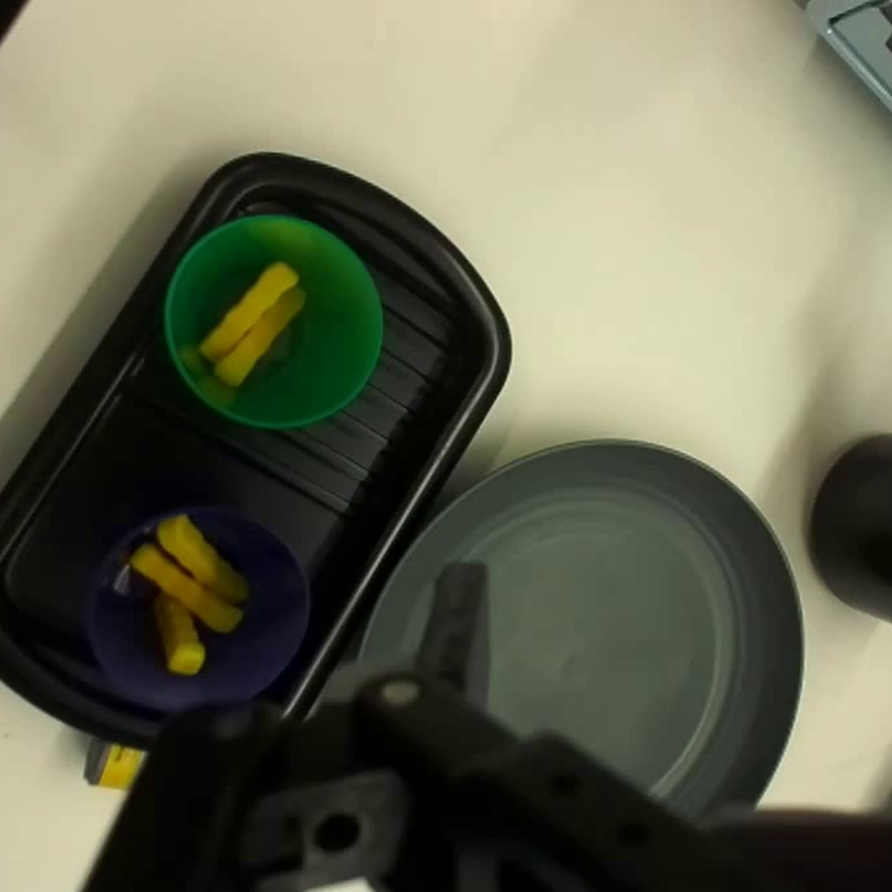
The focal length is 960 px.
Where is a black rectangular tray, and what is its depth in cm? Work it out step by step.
Pixel: (137, 455)
Endpoints: (85, 366), (391, 567)
Size in pixels = sqrt((391 - 85)^2 + (567 - 366)^2) = 366 px
Physical size ≈ 15.2 cm
Distance = focal length * physical size / size in pixels = 960 * 15.2 / 366 = 39.9 cm
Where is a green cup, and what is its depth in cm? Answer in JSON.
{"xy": [306, 381], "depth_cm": 39.6}
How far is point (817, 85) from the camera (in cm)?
52.8
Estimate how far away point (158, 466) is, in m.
0.42
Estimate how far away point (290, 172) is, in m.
0.40
